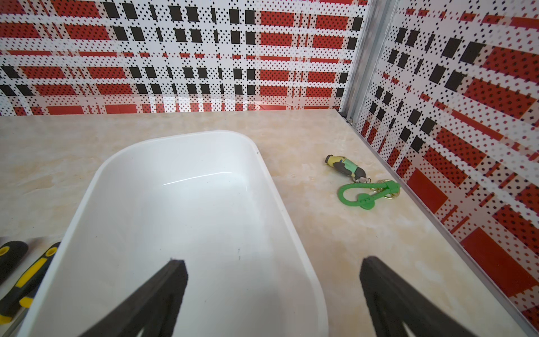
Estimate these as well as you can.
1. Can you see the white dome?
no
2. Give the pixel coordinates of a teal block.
not in this picture
